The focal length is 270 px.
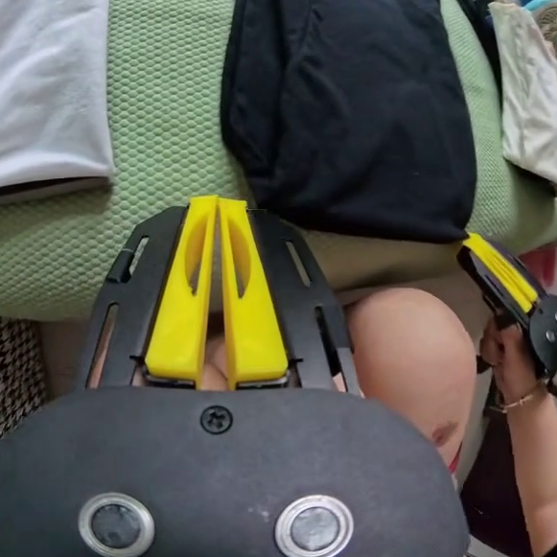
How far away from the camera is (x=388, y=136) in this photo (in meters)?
0.26

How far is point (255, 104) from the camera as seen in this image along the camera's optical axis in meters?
0.21

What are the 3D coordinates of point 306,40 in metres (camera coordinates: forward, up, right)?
(0.200, 0.229, 0.040)

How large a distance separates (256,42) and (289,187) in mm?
153

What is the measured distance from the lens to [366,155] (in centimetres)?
25.1

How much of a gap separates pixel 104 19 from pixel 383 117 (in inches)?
11.44

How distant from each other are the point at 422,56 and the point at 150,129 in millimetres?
376

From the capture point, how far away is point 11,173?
0.407 feet

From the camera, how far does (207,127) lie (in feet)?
0.67

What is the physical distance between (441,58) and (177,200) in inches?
16.73

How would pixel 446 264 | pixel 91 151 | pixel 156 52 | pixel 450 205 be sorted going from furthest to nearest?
1. pixel 446 264
2. pixel 450 205
3. pixel 156 52
4. pixel 91 151

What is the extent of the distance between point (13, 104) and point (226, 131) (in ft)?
0.61

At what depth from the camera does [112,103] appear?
0.17 meters

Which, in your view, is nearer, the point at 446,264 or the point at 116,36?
the point at 116,36

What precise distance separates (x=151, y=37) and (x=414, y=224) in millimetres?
333

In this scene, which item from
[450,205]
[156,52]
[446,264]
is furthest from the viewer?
[446,264]

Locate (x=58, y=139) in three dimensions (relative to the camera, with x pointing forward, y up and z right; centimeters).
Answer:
(13.5, 9.6, -16.0)

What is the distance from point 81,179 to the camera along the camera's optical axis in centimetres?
15.7

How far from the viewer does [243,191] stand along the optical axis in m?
0.23

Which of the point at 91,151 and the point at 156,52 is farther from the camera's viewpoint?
the point at 156,52

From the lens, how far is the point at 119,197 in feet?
0.62

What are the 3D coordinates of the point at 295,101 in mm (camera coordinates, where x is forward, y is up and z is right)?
(218, 163, 23)

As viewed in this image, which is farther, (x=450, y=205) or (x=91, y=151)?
(x=450, y=205)
